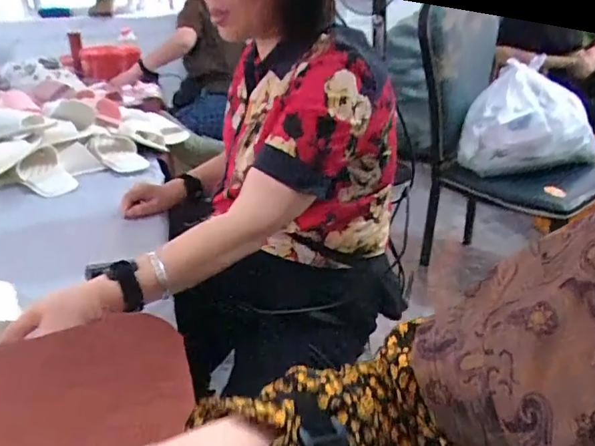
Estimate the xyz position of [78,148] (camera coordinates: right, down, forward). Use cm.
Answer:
(-57.3, -19.5, 133.1)

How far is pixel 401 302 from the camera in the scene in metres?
1.002

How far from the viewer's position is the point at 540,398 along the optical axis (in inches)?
9.58

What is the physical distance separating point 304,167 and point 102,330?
336 millimetres

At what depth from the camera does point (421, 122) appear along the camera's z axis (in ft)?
8.472

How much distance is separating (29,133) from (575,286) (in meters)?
1.346

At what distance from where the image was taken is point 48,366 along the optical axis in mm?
477

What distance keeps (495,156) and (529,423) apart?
1498 mm

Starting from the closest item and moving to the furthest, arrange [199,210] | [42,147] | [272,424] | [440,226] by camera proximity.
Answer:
[272,424] → [199,210] → [42,147] → [440,226]

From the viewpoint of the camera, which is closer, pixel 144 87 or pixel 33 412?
pixel 33 412

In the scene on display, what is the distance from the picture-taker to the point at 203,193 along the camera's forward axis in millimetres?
1109

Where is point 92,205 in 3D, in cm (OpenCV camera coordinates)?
(-49.5, -4.3, 122.7)

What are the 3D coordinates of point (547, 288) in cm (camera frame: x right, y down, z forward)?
(11.7, 3.1, 24.7)

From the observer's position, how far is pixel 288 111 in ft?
2.160

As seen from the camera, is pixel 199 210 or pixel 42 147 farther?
pixel 42 147

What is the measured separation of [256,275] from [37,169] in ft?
2.377

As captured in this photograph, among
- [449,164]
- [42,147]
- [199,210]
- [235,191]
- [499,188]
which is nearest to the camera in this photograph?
[235,191]

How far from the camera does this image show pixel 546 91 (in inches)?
63.19

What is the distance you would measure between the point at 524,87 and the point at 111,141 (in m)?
1.268

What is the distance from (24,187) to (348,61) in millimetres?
869

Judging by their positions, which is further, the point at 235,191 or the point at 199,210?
the point at 199,210

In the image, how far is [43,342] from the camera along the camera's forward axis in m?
0.473

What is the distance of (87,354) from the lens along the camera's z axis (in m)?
0.481
